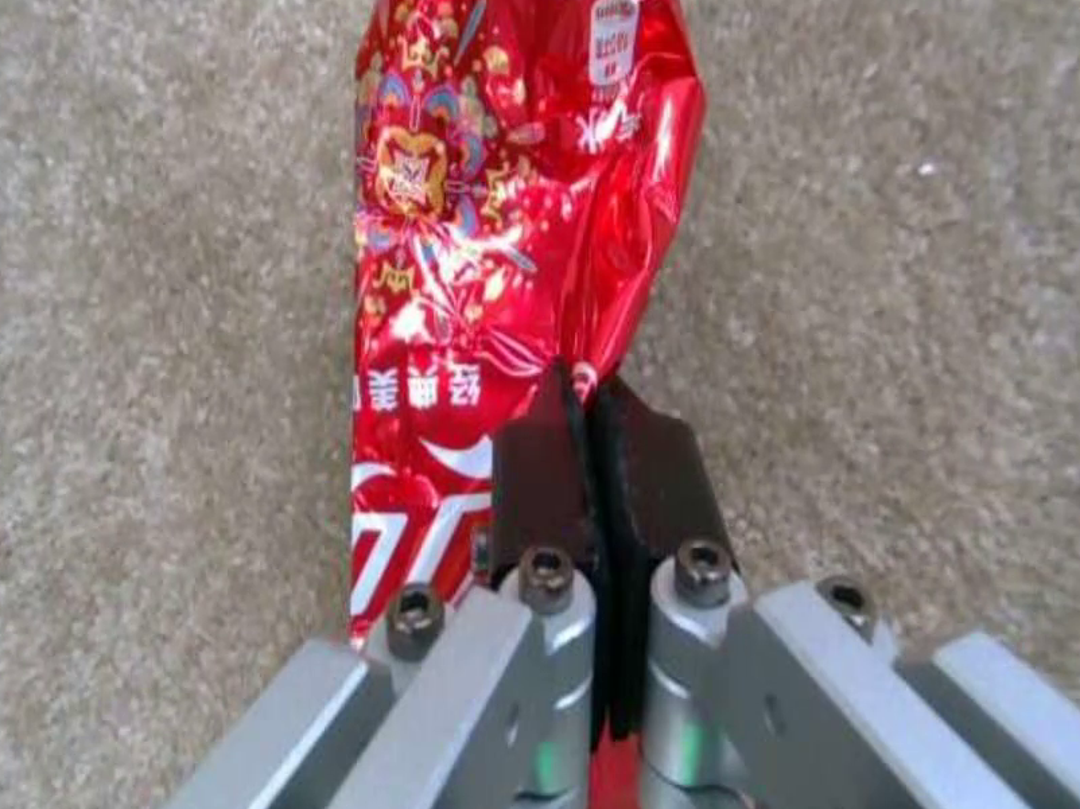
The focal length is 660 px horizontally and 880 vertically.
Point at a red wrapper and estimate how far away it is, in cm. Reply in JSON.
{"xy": [502, 271], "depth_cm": 13.6}
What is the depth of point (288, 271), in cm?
17.1
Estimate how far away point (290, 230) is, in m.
0.172
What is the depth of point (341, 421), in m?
0.163
